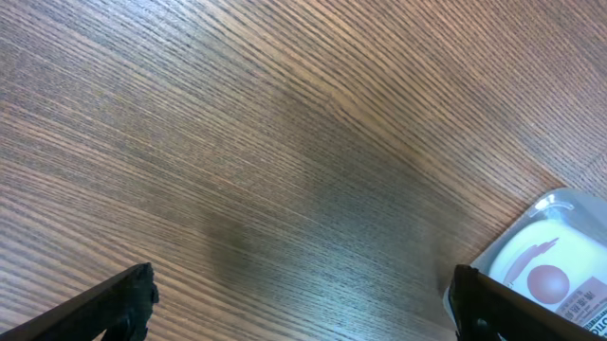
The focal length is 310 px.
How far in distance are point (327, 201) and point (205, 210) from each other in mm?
68

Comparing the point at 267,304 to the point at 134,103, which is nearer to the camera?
the point at 134,103

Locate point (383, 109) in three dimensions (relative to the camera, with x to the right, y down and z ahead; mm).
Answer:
(41, -32, 158)

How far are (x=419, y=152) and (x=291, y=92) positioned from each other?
78 mm

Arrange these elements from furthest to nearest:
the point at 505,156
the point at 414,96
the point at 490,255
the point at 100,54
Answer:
the point at 490,255, the point at 505,156, the point at 414,96, the point at 100,54

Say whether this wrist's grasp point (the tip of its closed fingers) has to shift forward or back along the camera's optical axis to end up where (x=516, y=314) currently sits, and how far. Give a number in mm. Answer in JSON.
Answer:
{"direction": "back", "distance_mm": 29}

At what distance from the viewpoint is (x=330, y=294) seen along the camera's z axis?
20.1 cm

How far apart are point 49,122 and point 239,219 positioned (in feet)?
0.328

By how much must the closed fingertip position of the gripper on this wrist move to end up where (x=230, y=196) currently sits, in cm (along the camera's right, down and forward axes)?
(-3.9, -2.0, 7.1)

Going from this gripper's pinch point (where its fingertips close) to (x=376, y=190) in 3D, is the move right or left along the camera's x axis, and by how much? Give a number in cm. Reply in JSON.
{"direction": "right", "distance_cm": 4.2}

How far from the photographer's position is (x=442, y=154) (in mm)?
173

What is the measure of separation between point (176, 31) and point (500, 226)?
217mm

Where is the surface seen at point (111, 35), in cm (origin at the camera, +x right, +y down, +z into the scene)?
(-8.3, -5.8, 13.1)

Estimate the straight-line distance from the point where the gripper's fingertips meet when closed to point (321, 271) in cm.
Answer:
10.3

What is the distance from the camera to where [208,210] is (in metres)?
0.168

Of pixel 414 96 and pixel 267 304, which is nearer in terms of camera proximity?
pixel 414 96

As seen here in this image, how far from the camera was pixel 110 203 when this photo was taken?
15.9cm

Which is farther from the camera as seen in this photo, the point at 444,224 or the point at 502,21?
the point at 444,224

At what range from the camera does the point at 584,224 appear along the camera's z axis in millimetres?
206

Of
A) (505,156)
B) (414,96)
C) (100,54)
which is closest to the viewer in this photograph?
(100,54)

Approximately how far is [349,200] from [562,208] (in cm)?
14.5

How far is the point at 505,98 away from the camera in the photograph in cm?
16.5

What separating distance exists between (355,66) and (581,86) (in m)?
0.130

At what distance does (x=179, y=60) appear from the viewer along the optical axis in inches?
5.42

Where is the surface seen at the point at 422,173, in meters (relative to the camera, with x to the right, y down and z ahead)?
(0.067, 0.001, 0.176)

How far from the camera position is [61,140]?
144 mm

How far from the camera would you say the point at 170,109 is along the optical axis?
14.5 centimetres
